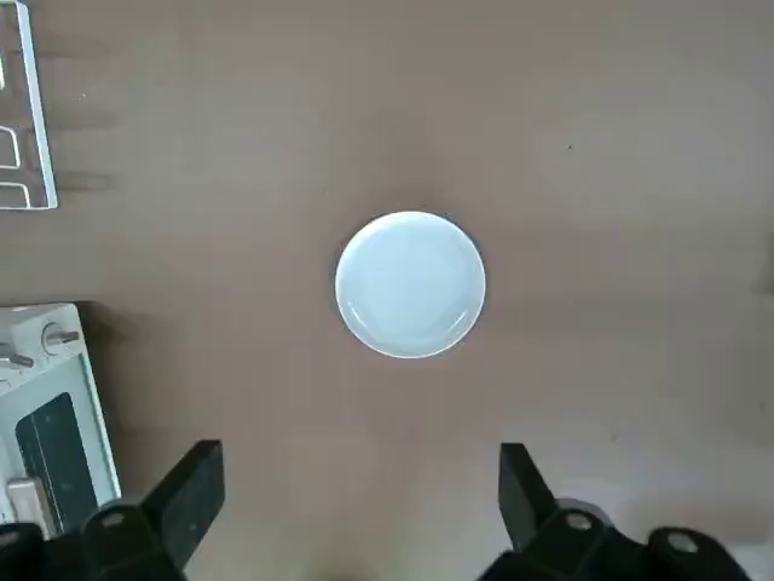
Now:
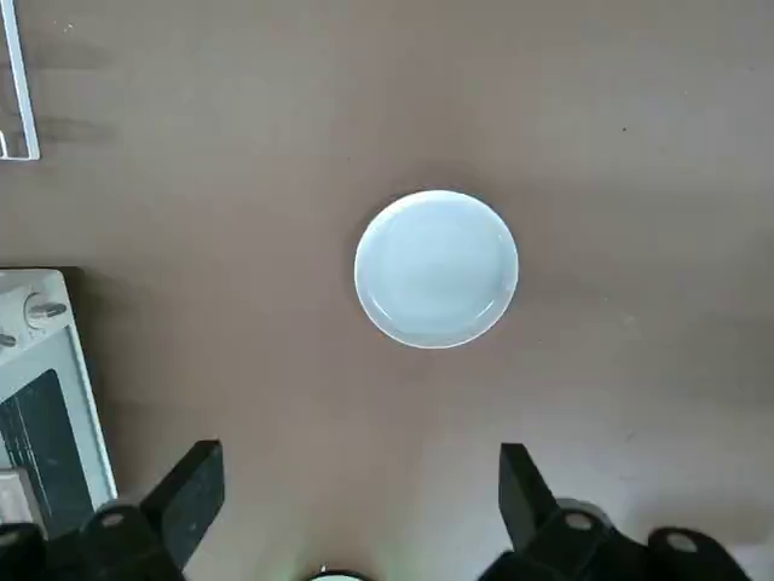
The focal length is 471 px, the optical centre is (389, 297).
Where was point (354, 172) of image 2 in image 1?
[331, 201]
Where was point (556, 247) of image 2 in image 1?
[521, 257]
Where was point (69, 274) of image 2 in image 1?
[83, 307]
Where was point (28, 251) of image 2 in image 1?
[47, 288]
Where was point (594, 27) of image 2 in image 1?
[532, 62]
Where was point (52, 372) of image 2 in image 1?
[66, 395]
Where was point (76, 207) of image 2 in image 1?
[89, 247]
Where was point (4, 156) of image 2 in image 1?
[27, 207]
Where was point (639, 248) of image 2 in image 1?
[598, 254]
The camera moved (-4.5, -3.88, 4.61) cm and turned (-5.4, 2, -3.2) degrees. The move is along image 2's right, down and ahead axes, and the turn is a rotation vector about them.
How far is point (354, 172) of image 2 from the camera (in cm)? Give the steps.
Same point in image 1: (331, 201)
Lens distortion: small
With the camera's turn undone = (331, 201) rotated by (5.4, -2, 3.2) degrees = (319, 149)
Shift in x = 319 - 354 = -35 px
Pixels from centre = 319 - 389 = -70 px
Depth = (focal length * move right - pixels from centre * move ahead) / shift = (471 * (-4.5) - (-70) * 4.61) / (-35) = (-2119.5 - (-322.7)) / (-35) = -1796.8 / (-35) = 51.3 cm
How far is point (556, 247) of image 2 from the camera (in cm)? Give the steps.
Same point in image 1: (521, 257)
Lens distortion: small
With the camera's turn undone = (521, 257) rotated by (5.4, -2, 3.2) degrees = (508, 219)
Shift in x = 508 - 556 = -48 px
Pixels from centre = 508 - 389 = 119 px
Depth = (focal length * move right - pixels from centre * move ahead) / shift = (471 * (-4.5) - 119 * 4.61) / (-48) = (-2119.5 - 548.59) / (-48) = -2668.09 / (-48) = 55.6 cm
